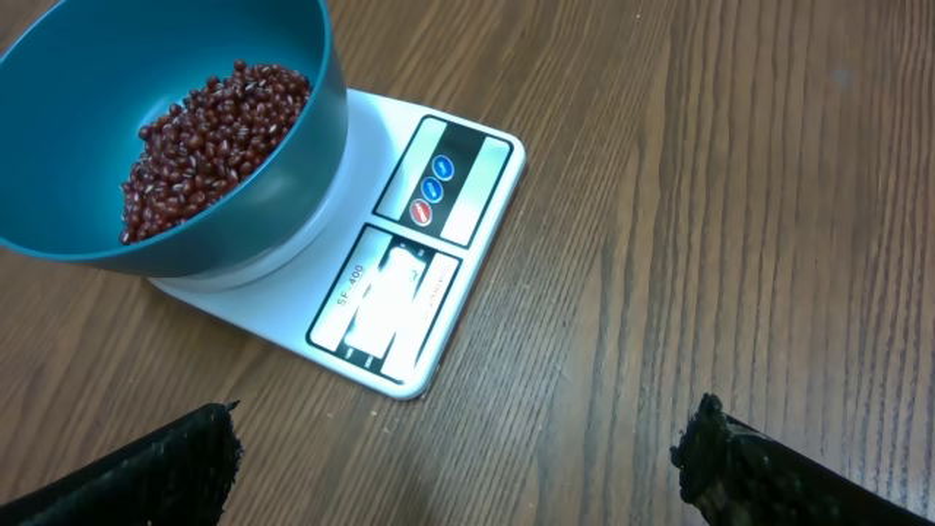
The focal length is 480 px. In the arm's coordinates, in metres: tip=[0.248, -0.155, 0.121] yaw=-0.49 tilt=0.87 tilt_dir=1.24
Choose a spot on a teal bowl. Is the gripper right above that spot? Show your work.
Teal bowl: pixel (111, 57)
Where the gripper would land: (519, 451)
Offset right in the picture: about -0.204 m
Offset up in the picture: about 0.191 m
Picture right, in the arm's axes = (cos(yaw), sin(yaw)) = (cos(-0.49), sin(-0.49)) = (0.882, -0.471)
Picture up, in the arm's axes = (-sin(yaw), cos(yaw)) = (0.471, 0.882)
Move = offset right * picture right + offset up * picture up = -0.204 * (0.882, -0.471) + 0.191 * (0.471, 0.882) = (-0.090, 0.265) m
Target = tip + move = (0.248, -0.155) + (-0.090, 0.265) = (0.158, 0.110) m
Length of the move = sqrt((-0.090)^2 + 0.265^2) = 0.280 m
Lined up (within 0.02 m)? 0.280 >= 0.02, so no
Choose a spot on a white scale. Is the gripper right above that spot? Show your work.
White scale: pixel (352, 294)
Where the gripper would land: (519, 451)
Offset right in the picture: about -0.078 m
Offset up in the picture: about 0.073 m
Picture right, in the arm's axes = (cos(yaw), sin(yaw)) = (cos(-0.49), sin(-0.49)) = (0.882, -0.471)
Picture up, in the arm's axes = (-sin(yaw), cos(yaw)) = (0.471, 0.882)
Move = offset right * picture right + offset up * picture up = -0.078 * (0.882, -0.471) + 0.073 * (0.471, 0.882) = (-0.034, 0.101) m
Target = tip + move = (0.248, -0.155) + (-0.034, 0.101) = (0.214, -0.054) m
Length of the move = sqrt((-0.034)^2 + 0.101^2) = 0.107 m
Lined up (within 0.02 m)? 0.107 >= 0.02, so no
